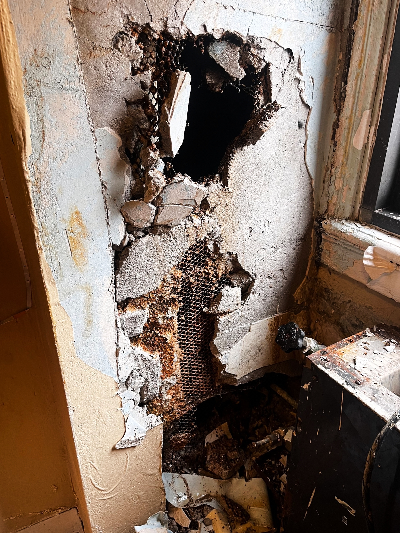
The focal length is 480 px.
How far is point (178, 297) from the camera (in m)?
0.931
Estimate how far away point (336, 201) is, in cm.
101.7
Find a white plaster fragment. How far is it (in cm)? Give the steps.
Position in the image: (216, 489)
Edge pixels: (162, 481), (270, 507)
Apparent size = sqrt((270 - 162)**2 + (507 - 481)**2) = 111 px
Actual size ~ 25.0 cm
Depth = focal length * actual size / apparent size = 480 * 25.0 / 111 = 108.1 cm
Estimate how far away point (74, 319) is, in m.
0.777
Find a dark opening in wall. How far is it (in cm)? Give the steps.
Position in the image: (211, 112)
Edge pixels: (200, 177), (208, 42)
Apparent size = sqrt((208 - 200)**2 + (177 - 42)**2) = 135 px
Actual size ~ 28.5 cm
Depth = focal length * actual size / apparent size = 480 * 28.5 / 135 = 101.3 cm
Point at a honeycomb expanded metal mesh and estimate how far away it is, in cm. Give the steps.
Position in the image: (197, 330)
Edge pixels: (189, 432), (205, 239)
Apparent size = sqrt((205 - 189)**2 + (432 - 239)**2) = 194 px
Actual size ~ 39.5 cm
Depth = focal length * actual size / apparent size = 480 * 39.5 / 194 = 97.7 cm
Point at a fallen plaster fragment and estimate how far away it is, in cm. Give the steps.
Position in the image: (157, 257)
Edge pixels: (116, 287), (211, 219)
Apparent size = sqrt((211 - 116)**2 + (287 - 219)**2) = 117 px
Actual size ~ 20.7 cm
Depth = focal length * actual size / apparent size = 480 * 20.7 / 117 = 84.9 cm
